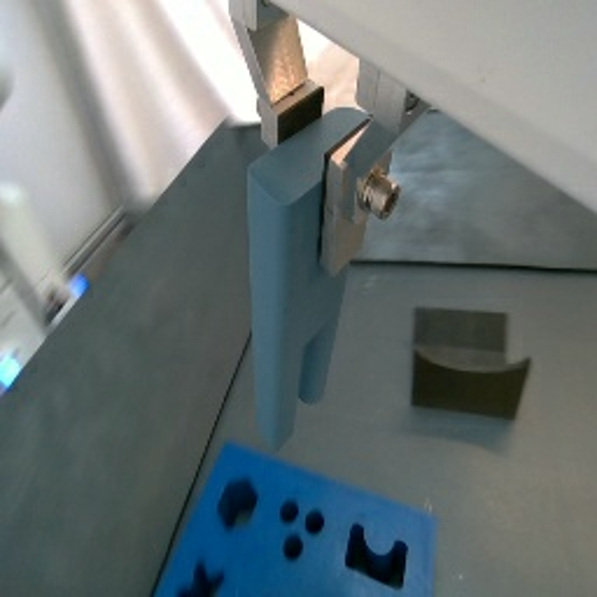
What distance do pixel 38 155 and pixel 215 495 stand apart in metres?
0.813

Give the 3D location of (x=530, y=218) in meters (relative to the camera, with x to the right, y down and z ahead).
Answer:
(0.380, -0.099, 0.575)

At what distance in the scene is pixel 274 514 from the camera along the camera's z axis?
1.170 feet

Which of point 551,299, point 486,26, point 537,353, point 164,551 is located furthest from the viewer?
point 551,299

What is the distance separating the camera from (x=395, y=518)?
335 millimetres

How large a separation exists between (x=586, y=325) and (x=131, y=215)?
1.082 metres

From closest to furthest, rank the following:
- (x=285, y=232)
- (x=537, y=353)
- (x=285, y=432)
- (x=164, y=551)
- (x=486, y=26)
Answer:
(x=486, y=26) < (x=285, y=232) < (x=285, y=432) < (x=164, y=551) < (x=537, y=353)

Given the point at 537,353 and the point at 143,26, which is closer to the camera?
the point at 537,353

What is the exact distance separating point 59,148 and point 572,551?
1103 millimetres

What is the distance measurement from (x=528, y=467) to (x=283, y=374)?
0.359m

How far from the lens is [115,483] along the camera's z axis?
1.269 feet

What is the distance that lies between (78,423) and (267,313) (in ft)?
1.083

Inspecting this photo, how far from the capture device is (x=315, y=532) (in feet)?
1.192

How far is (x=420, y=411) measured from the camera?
0.457 meters

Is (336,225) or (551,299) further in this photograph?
(551,299)

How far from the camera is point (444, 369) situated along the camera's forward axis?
16.51 inches

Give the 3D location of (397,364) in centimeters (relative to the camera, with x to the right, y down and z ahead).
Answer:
(14.8, 6.7, 50.8)

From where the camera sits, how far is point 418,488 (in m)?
0.400

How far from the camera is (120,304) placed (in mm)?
460

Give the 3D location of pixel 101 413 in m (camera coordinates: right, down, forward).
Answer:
(-0.210, 0.094, 0.401)

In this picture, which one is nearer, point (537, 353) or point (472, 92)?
point (472, 92)

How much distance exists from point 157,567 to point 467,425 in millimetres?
371

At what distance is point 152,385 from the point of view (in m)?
0.451
